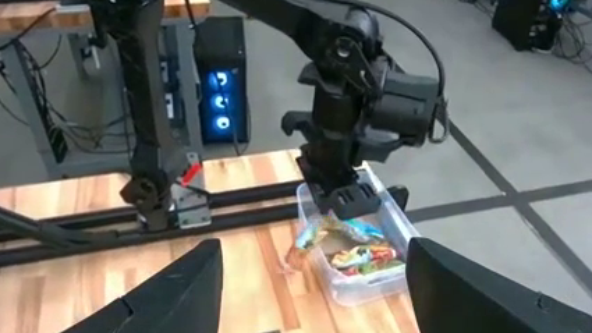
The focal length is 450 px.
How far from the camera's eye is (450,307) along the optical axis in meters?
0.086

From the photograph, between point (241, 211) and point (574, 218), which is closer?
point (241, 211)

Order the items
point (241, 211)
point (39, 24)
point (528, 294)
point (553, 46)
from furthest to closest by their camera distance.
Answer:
point (553, 46) > point (39, 24) > point (241, 211) > point (528, 294)

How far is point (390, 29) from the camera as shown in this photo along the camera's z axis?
3528mm

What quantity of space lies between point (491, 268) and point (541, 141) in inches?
40.69

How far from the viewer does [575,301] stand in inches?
66.70

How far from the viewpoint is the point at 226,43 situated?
6.735 feet

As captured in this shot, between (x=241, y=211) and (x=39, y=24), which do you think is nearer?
(x=241, y=211)

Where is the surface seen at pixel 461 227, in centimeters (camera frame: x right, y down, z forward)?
(71.3, 26.5, 196.3)

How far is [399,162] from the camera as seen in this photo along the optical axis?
2300 millimetres

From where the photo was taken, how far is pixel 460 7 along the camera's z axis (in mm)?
3967

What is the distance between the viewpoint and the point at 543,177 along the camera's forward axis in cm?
224.8

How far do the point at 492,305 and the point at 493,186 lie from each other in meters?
2.301

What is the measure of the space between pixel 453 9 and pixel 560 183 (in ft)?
7.288

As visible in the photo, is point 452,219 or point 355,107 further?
point 452,219

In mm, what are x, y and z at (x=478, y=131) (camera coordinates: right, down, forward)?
(1006, -190, 2538)

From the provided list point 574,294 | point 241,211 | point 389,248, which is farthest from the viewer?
point 574,294

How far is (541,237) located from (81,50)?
2.655 metres

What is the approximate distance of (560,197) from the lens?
84.41 inches

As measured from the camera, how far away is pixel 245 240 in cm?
73.7

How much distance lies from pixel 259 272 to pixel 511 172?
194.1cm

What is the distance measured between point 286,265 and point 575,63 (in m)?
3.329

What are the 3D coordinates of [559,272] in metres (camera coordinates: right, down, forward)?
(1.042, 0.420, 1.801)
